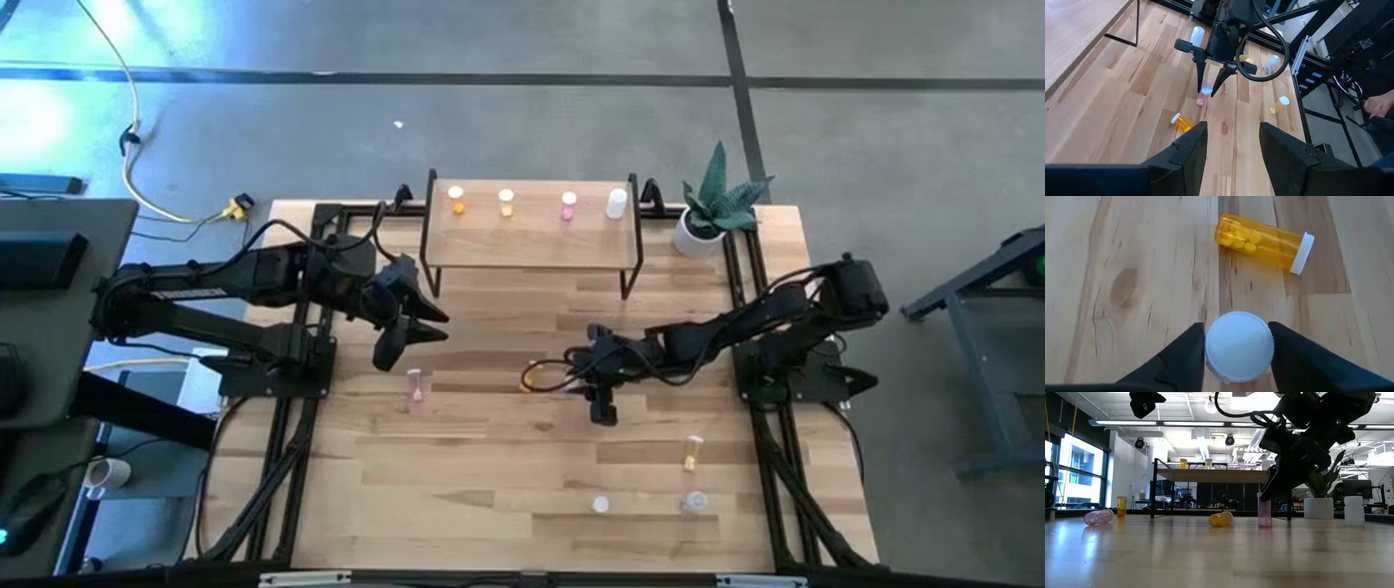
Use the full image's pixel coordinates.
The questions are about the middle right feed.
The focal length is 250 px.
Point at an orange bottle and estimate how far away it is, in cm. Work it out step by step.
Pixel: (1262, 242)
Endpoints: (1216, 230), (1307, 255)
Apparent span = sqrt((1307 - 1216)^2 + (255 - 230)^2) = 94 px
Physical span: about 6.2 cm
Depth = focal length * physical span / apparent span = 250 * 6.2 / 94 = 16.5 cm
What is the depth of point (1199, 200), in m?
0.201
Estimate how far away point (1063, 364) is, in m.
0.152
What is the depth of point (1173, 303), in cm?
16.6
